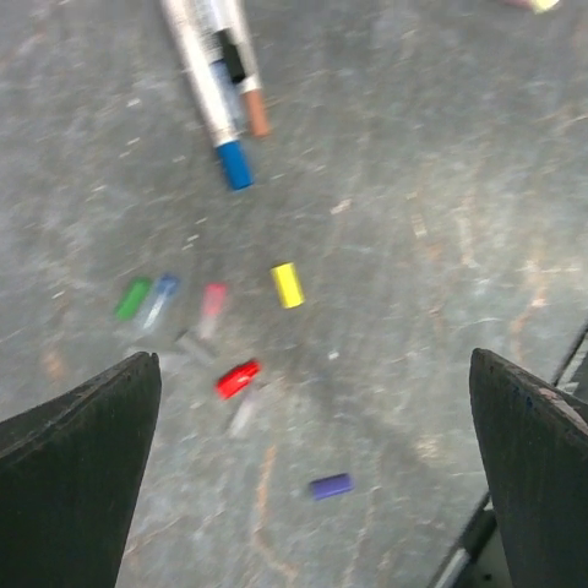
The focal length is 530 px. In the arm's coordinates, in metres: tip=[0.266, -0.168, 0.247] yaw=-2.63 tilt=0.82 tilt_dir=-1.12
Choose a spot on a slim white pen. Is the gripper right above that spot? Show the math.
Slim white pen: at (222, 125)
Where the gripper would land: (295, 301)
Gap right in the picture ≈ -0.048 m
Gap up in the picture ≈ 0.120 m
Picture right, in the arm's axes = (cos(yaw), sin(yaw)) = (cos(-2.63), sin(-2.63)) = (-0.872, -0.490)
Picture up, in the arm's axes = (-sin(yaw), cos(yaw)) = (0.490, -0.872)
Move = gap right × picture right + gap up × picture up = -0.048 × (-0.872, -0.490) + 0.120 × (0.490, -0.872) = (0.101, -0.081) m
Target = tip + move = (0.266, -0.168) + (0.101, -0.081) = (0.367, -0.249) m
Distance to move = √(0.101² + (-0.081)²) = 0.129 m
Lined up (within 0.02 m)? 0.129 ≥ 0.02, so no
